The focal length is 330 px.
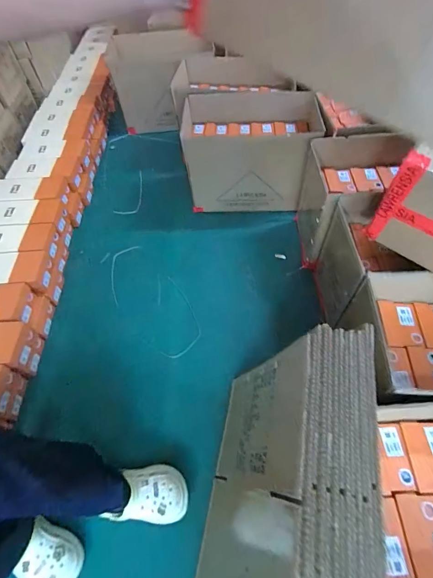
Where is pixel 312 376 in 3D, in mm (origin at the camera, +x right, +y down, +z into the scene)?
(167, 140, 611)

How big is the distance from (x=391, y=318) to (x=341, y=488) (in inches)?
19.88

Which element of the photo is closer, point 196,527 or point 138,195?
point 196,527

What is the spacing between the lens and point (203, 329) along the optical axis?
4.333ft

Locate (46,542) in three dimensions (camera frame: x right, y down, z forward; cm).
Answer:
(-40.7, 58.1, 93.8)

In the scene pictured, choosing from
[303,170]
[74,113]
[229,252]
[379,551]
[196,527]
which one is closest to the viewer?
[379,551]

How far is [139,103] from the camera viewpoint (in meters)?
1.57

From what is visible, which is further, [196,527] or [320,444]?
[196,527]

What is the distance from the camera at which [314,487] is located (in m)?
0.55

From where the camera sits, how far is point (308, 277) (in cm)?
128.0

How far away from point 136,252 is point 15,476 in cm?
90.1

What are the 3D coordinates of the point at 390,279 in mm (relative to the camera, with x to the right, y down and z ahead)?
(435, -37, 828)

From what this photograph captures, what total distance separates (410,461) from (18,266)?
123.5 centimetres

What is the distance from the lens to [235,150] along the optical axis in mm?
1122

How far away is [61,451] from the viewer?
0.86m

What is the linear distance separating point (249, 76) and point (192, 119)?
0.37 m

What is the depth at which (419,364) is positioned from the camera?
849 millimetres

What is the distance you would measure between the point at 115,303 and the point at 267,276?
61.4 cm

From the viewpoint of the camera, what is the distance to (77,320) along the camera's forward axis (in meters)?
1.31

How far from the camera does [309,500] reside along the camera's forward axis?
0.54 meters

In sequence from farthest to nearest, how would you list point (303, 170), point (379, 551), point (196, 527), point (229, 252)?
point (229, 252), point (303, 170), point (196, 527), point (379, 551)

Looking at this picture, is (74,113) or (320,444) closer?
(320,444)

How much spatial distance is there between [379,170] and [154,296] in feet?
3.27
